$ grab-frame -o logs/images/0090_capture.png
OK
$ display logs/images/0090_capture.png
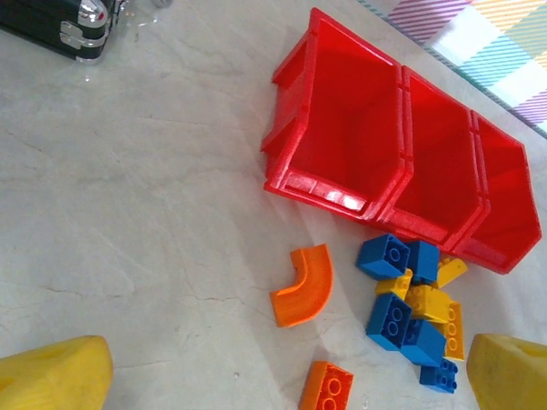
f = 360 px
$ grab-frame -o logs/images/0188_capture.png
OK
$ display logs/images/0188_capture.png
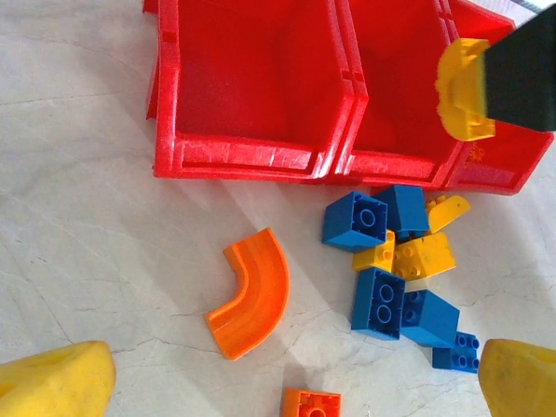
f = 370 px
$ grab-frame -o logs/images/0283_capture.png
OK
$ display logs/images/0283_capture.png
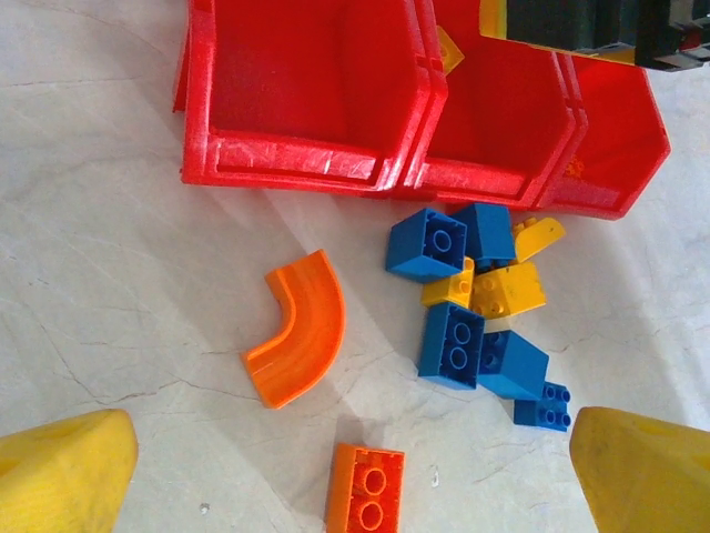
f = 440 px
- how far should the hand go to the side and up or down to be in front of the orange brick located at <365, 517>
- 0.8 cm right, 13.9 cm down.
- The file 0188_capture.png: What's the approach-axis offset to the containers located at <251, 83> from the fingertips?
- Approx. 25.1 cm.
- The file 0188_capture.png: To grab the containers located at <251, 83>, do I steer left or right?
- Left.
